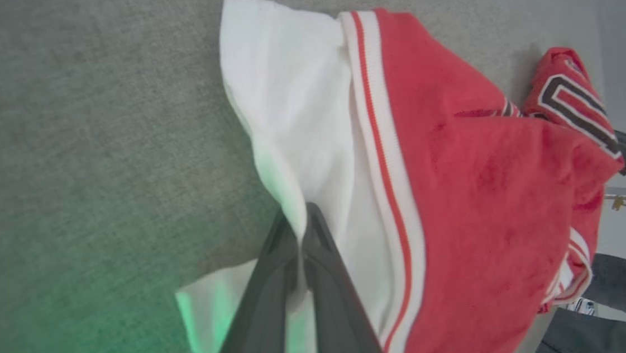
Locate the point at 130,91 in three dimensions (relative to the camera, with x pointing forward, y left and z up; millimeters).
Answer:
(83, 57, 27)

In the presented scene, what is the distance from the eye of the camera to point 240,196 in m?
0.101

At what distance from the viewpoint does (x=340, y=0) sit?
13.0cm

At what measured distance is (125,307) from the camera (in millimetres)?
79

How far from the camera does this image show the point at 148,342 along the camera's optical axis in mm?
81

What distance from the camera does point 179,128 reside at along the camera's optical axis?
0.090 metres

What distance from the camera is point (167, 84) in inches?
3.52

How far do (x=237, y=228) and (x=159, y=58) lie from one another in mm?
63

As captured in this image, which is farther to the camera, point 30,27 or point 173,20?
point 173,20

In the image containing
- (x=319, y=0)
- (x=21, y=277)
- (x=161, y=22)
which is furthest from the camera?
(x=319, y=0)

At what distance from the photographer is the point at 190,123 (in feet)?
0.303

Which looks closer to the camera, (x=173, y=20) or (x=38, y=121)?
(x=38, y=121)

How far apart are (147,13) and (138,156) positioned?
48 millimetres

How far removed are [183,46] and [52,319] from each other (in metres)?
0.091

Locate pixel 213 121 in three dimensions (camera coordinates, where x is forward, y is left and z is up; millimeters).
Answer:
(97, 35, 20)

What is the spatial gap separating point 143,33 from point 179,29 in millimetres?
12

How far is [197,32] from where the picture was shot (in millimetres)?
96

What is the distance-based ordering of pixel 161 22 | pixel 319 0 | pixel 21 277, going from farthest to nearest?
1. pixel 319 0
2. pixel 161 22
3. pixel 21 277

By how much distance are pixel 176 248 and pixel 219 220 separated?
0.054 feet

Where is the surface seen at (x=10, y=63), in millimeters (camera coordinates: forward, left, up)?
(69, 83, 31)

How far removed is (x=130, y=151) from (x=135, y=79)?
0.023 meters

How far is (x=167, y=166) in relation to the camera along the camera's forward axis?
0.088 meters
